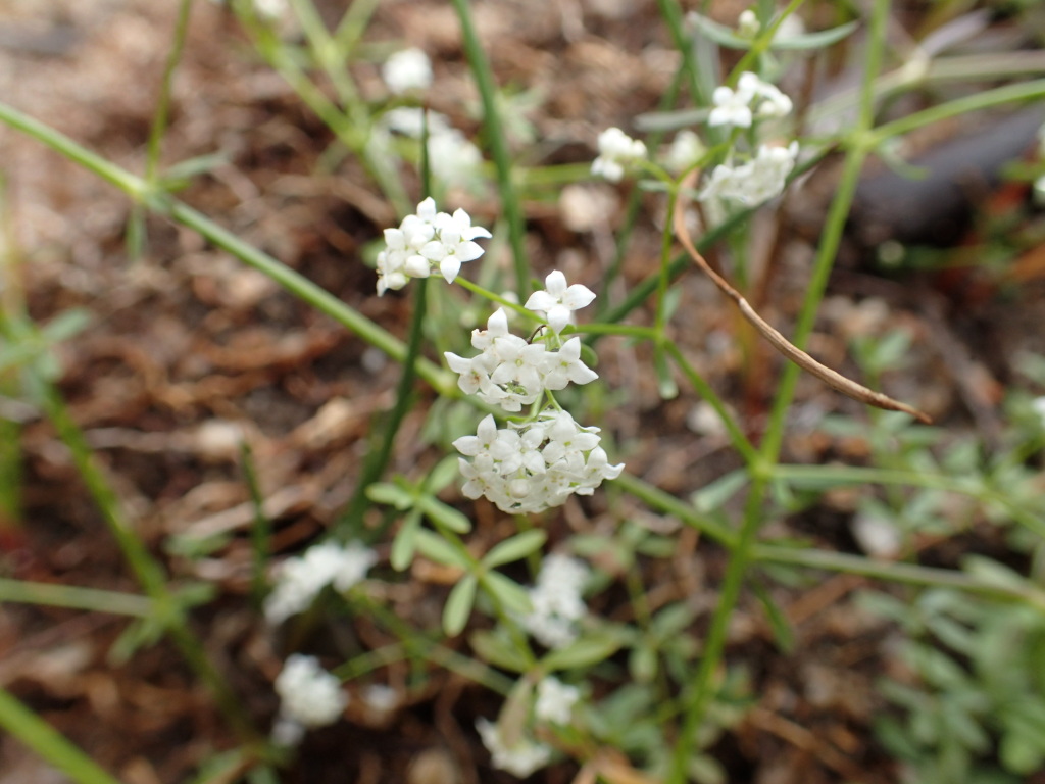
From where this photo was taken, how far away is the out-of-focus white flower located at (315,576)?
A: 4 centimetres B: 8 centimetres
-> B: 8 centimetres
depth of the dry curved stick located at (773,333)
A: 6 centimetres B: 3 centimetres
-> A: 6 centimetres
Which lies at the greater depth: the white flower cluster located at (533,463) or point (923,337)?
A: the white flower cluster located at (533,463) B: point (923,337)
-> B: point (923,337)
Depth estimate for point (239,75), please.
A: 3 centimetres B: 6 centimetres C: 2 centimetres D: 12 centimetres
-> D: 12 centimetres
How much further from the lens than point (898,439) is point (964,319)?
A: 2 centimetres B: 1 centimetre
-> A: 2 centimetres
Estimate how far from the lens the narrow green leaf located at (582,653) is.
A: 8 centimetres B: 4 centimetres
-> A: 8 centimetres
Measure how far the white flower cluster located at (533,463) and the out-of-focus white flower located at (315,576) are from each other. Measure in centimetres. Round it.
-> 3 centimetres
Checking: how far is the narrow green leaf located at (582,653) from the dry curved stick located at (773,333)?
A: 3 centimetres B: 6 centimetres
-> A: 3 centimetres
